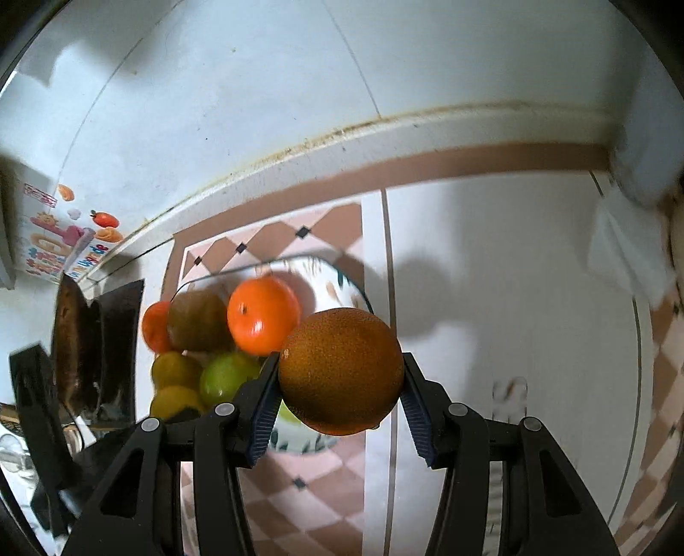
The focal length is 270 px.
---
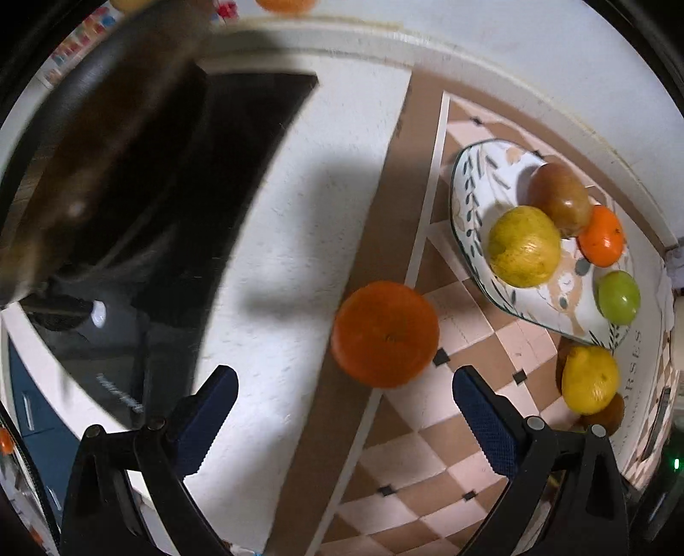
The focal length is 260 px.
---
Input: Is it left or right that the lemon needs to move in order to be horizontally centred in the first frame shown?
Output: right
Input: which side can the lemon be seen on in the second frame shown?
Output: right
